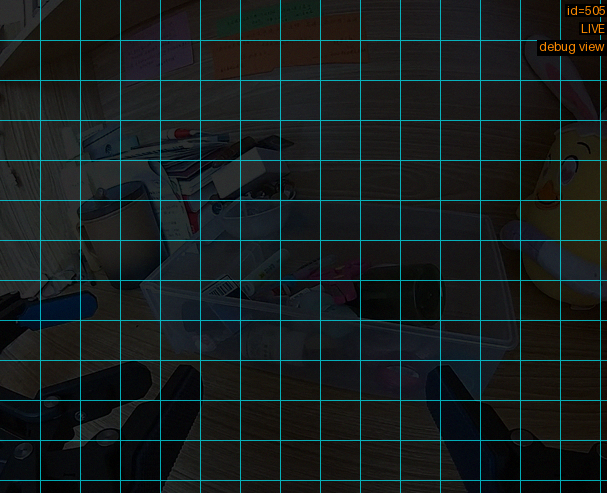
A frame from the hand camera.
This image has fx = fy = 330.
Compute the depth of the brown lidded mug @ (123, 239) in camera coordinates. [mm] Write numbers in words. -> three hundred thirty-two millimetres
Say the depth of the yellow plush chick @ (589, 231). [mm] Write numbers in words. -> one hundred eighty-seven millimetres
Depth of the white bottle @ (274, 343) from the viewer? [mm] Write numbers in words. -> two hundred thirteen millimetres
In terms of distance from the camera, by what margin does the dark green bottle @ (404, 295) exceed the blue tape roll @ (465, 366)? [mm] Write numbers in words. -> forty-two millimetres
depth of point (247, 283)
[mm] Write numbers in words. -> two hundred sixty-seven millimetres
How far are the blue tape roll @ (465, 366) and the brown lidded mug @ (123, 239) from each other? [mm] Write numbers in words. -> three hundred fifty-two millimetres
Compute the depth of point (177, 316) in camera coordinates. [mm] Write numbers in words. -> two hundred thirty-six millimetres
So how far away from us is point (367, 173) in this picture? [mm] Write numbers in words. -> four hundred two millimetres
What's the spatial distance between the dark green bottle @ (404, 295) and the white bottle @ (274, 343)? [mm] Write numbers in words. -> ninety-three millimetres
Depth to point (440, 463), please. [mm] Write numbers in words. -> one hundred fifty-five millimetres
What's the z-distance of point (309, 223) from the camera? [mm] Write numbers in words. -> three hundred thirty-six millimetres
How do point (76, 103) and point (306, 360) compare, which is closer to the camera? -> point (306, 360)
